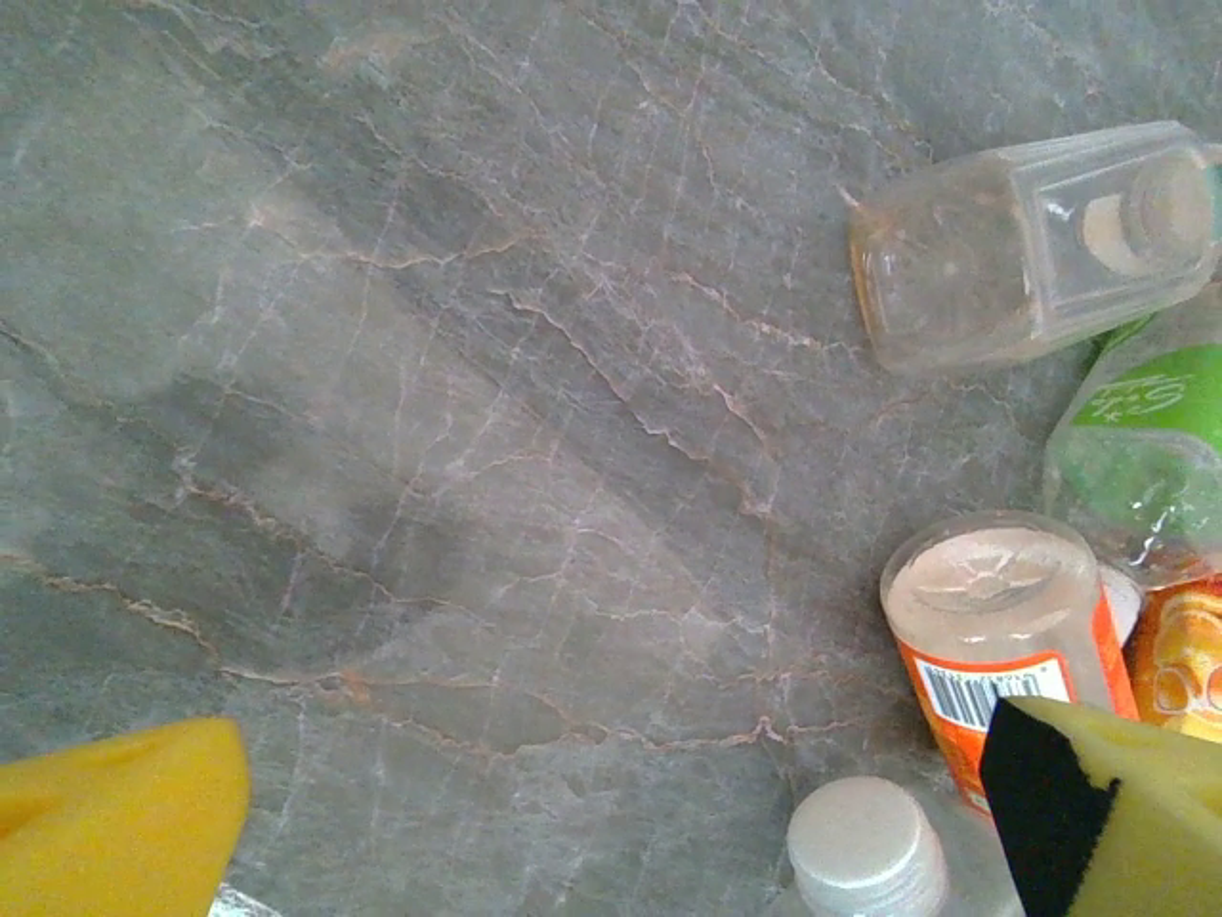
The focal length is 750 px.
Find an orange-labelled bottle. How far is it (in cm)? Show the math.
Pixel: (993, 640)
Endpoints: (914, 688), (1110, 612)
Size in the image = sqrt((1110 - 914)**2 + (688 - 612)**2) = 210 px
Real size ~ 5.6 cm
Distance from the camera = focal length * real size / size in the image = 750 * 5.6 / 210 = 20.0 cm
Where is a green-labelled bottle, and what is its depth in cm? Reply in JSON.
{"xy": [1146, 413], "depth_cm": 25.1}
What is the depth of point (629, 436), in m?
0.203
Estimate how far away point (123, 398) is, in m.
0.149
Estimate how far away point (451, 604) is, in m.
0.182
